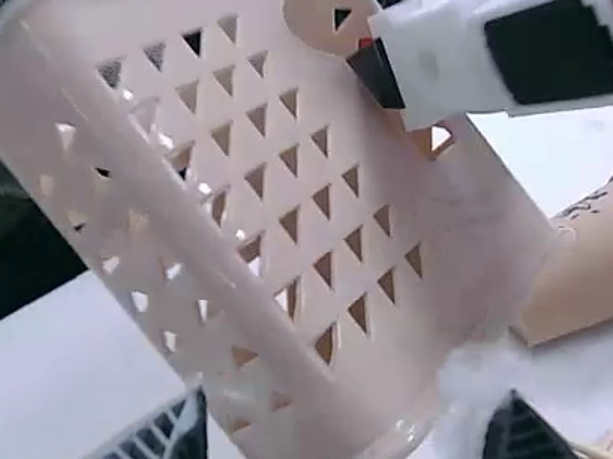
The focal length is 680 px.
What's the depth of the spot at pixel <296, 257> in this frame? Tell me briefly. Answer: Maybe 17.8 cm.
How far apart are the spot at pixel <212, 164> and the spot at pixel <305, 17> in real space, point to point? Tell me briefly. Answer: Roughly 7.1 cm.
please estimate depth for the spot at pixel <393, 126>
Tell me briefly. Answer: Somewhere near 22.9 cm.
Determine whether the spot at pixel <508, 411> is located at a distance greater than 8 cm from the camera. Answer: Yep.
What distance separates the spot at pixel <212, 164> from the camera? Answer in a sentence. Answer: That's 17.4 cm.
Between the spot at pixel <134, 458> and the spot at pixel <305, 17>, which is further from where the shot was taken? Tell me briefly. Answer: the spot at pixel <305, 17>
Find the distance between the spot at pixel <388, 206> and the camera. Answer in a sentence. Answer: That's 21.2 cm.
